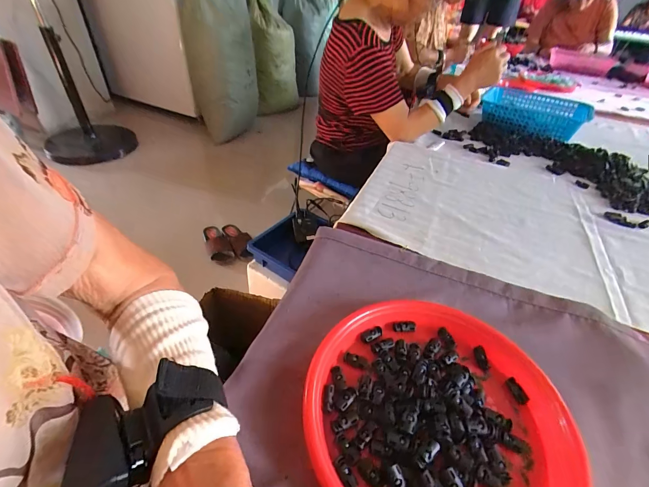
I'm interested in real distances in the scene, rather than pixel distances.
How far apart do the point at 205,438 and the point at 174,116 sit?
2.307 metres

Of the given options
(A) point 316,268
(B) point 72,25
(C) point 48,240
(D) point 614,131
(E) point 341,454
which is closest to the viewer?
(C) point 48,240

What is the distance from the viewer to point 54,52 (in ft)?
4.761

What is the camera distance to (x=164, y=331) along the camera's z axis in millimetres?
247

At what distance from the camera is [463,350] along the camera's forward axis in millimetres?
399

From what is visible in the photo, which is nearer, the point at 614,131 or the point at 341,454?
the point at 341,454

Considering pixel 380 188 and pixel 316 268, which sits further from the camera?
pixel 380 188

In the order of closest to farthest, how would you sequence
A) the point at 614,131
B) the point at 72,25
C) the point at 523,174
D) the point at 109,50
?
the point at 523,174 < the point at 614,131 < the point at 72,25 < the point at 109,50

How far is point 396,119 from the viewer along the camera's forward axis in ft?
2.874

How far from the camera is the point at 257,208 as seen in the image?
186.9cm

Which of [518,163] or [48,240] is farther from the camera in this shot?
[518,163]

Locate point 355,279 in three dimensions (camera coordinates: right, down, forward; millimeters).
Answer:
(46, 53, 475)

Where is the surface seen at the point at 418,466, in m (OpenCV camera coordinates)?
(0.081, 0.194, 0.282)

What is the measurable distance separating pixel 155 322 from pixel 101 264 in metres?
0.058

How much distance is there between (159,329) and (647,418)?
49.5 centimetres

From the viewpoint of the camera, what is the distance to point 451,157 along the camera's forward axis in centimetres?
83.0

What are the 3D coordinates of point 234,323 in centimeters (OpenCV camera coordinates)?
(-20.1, 17.9, 72.8)

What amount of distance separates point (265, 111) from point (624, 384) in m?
2.459

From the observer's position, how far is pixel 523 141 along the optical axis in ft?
3.150

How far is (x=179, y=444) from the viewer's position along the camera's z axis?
0.188 metres

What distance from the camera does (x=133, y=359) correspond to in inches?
9.59

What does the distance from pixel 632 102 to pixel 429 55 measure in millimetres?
926

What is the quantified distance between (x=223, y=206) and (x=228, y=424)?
1.807 metres
